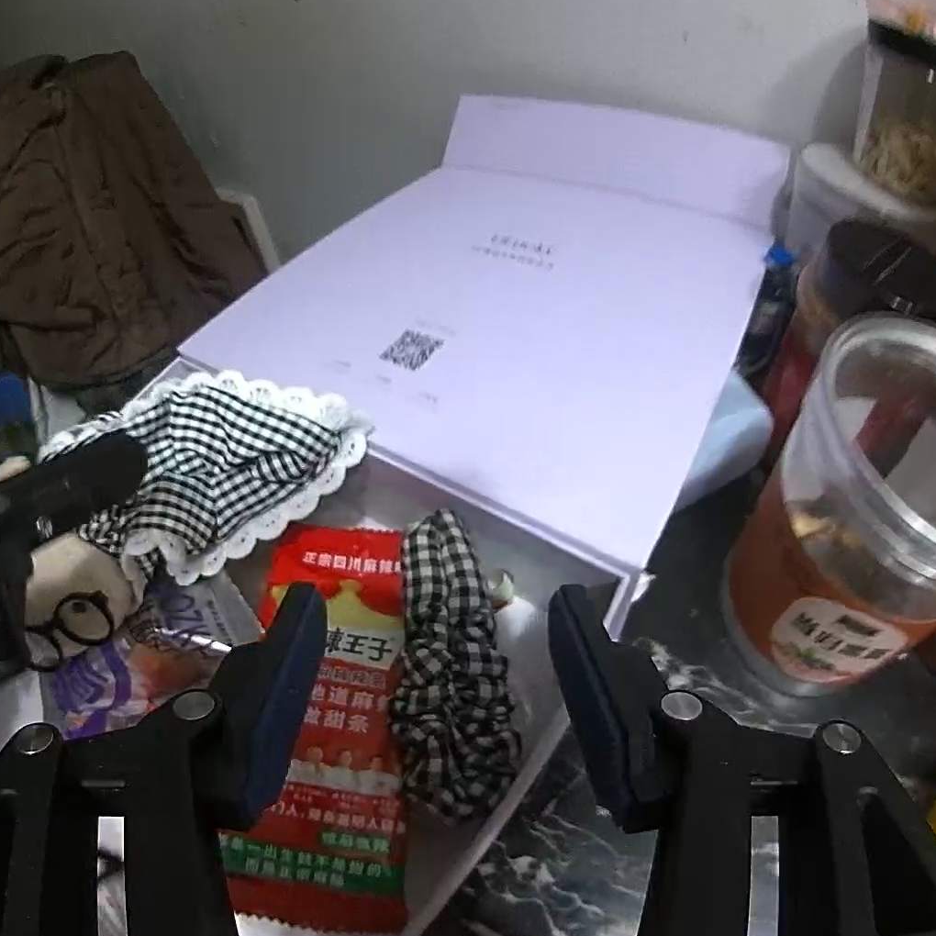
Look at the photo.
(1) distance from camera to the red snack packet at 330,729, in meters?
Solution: Approximately 0.141 m
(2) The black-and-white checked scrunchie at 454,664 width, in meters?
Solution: Approximately 0.028 m
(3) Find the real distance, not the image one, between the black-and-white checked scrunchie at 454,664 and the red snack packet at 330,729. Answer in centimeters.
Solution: Approximately 4.0 cm
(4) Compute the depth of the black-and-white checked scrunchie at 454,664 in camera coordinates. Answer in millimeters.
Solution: Approximately 141 mm
